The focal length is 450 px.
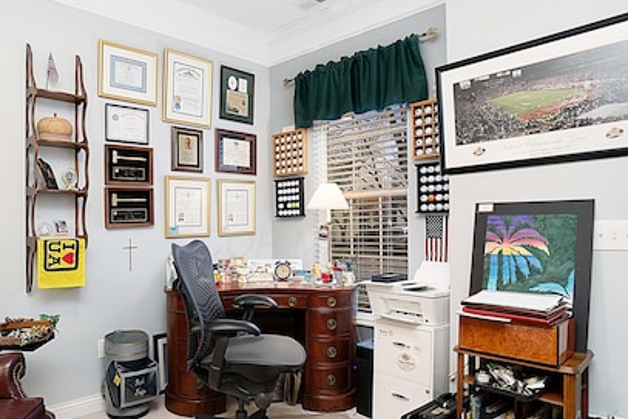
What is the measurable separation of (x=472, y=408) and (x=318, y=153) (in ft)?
7.49

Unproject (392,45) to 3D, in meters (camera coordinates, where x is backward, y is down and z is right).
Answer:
(-3.21, -1.10, 0.51)

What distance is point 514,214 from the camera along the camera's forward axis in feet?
7.65

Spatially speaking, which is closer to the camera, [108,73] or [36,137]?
[36,137]

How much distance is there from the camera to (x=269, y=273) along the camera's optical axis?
3332 mm

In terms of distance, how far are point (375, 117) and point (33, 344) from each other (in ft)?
8.76

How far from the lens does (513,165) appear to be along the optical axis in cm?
236

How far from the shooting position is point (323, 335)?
292cm

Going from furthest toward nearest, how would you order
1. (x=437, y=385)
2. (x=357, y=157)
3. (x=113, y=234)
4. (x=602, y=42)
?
(x=357, y=157), (x=113, y=234), (x=437, y=385), (x=602, y=42)

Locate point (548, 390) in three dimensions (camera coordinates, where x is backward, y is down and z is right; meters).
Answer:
(-1.95, 0.77, 0.98)

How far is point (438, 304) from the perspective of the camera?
101 inches

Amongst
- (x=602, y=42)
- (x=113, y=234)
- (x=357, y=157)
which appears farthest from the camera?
(x=357, y=157)

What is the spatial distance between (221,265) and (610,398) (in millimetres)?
2406

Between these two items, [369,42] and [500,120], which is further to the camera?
[369,42]

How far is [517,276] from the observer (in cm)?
227

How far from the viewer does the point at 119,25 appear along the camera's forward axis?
3085 mm

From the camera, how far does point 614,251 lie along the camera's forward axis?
208 centimetres

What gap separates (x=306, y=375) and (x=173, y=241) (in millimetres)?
1370

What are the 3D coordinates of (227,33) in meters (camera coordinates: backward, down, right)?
(-3.71, -1.42, -0.72)

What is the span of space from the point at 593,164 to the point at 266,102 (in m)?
2.64

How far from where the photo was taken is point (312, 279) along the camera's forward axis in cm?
328

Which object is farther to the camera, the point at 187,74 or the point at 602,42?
the point at 187,74

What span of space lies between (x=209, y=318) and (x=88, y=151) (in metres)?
1.42
